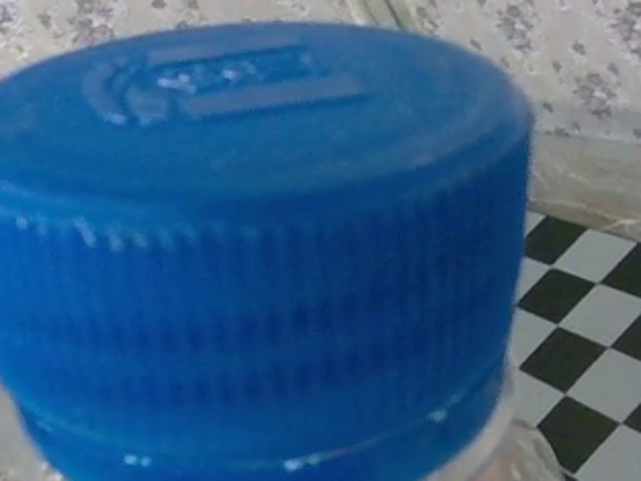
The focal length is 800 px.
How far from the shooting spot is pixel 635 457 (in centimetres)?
42.3

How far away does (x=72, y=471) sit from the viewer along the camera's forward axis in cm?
6.5

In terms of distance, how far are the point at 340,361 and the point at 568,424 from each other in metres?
0.432

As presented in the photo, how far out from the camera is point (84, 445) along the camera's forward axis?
6.3 centimetres

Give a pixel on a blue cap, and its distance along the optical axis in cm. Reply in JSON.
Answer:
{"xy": [234, 260], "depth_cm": 5.5}

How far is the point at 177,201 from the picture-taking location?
5.5 centimetres

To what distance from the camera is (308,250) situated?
56mm

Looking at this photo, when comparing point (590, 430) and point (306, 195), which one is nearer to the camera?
point (306, 195)

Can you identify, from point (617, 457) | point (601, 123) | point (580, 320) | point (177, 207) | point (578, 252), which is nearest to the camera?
point (177, 207)

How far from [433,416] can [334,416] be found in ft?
0.035

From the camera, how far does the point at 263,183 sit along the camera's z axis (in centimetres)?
5.8

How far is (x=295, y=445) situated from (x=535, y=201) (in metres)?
0.652

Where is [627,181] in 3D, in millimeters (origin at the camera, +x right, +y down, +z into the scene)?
(241, -45, 653)

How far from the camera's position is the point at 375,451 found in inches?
2.58

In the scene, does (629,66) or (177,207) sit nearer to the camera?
(177,207)

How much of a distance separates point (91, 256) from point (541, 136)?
747 millimetres

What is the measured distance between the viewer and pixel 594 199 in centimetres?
65.3

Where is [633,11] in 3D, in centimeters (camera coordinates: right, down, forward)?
(22.6, -16.5, 60.9)
